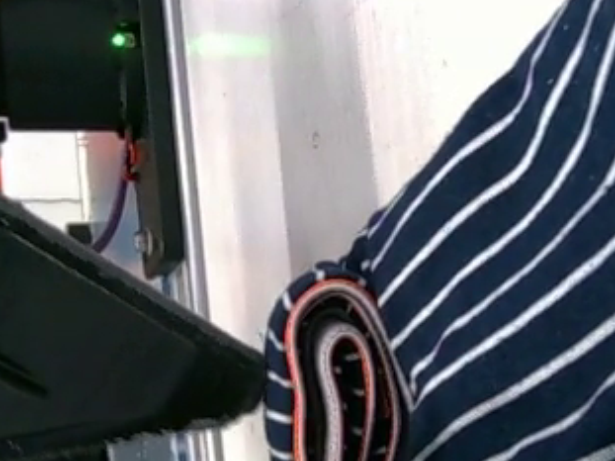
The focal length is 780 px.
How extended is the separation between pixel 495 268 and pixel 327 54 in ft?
0.288

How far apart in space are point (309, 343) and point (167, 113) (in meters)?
0.245

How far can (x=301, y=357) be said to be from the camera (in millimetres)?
124

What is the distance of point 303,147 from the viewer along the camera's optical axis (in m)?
0.195

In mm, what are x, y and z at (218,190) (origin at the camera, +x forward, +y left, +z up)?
(289, 32, 14)

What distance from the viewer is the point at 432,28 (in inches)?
5.14

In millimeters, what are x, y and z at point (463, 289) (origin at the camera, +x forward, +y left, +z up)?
(110, -22, -8)

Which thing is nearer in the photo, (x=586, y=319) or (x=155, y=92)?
(x=586, y=319)

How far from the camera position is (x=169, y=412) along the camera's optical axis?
5.05 inches

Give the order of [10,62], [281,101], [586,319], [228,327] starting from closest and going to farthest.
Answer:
[586,319] → [281,101] → [228,327] → [10,62]

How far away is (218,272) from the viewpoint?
0.975ft

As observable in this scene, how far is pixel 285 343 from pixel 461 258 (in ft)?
0.108

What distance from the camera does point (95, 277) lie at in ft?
0.427

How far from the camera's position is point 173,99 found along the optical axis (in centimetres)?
35.0

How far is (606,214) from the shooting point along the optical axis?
0.084 metres

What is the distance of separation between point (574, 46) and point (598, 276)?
2.6 centimetres

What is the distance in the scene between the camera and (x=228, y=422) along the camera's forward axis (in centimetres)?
13.4

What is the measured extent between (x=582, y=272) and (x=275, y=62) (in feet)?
0.464

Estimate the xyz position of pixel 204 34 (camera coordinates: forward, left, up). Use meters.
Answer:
(0.297, 0.037, 0.070)

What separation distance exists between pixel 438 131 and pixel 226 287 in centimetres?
16.7

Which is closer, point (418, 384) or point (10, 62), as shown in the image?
point (418, 384)

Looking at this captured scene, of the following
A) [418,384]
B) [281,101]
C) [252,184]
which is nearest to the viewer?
[418,384]

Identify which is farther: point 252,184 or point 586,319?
point 252,184
